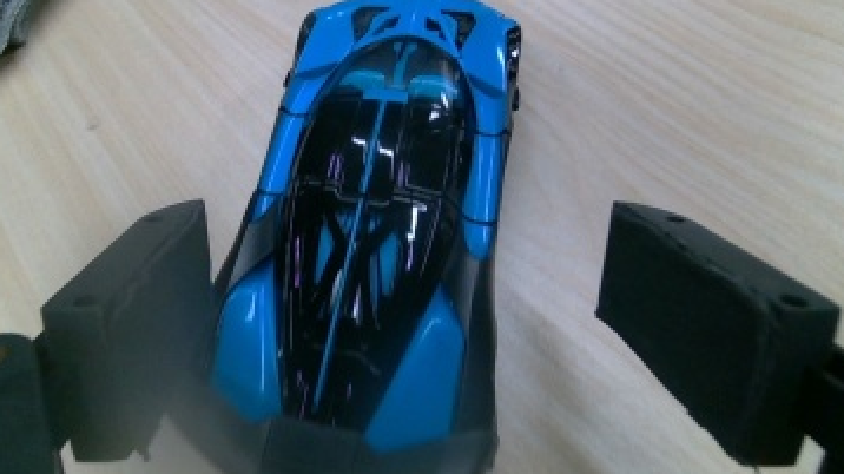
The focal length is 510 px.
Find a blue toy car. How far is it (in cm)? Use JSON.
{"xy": [347, 383], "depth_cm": 10.5}
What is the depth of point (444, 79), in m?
0.13
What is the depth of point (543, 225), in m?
0.14
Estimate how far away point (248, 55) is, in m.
0.19
